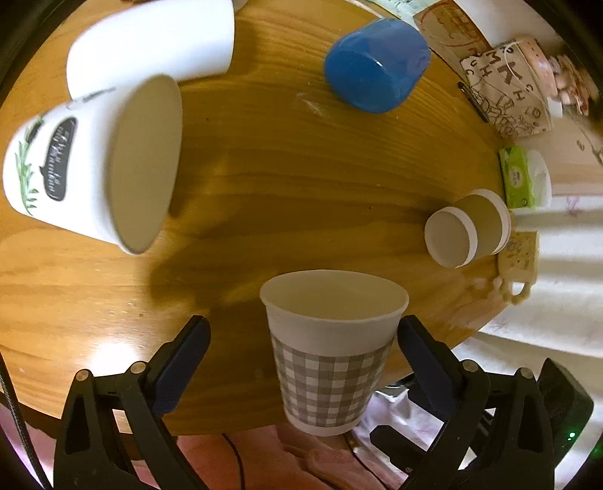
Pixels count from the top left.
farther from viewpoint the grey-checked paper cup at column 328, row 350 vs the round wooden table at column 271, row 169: the round wooden table
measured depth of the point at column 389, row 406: 82.9 cm
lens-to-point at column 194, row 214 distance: 11.3 cm
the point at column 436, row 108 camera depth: 20.7 cm
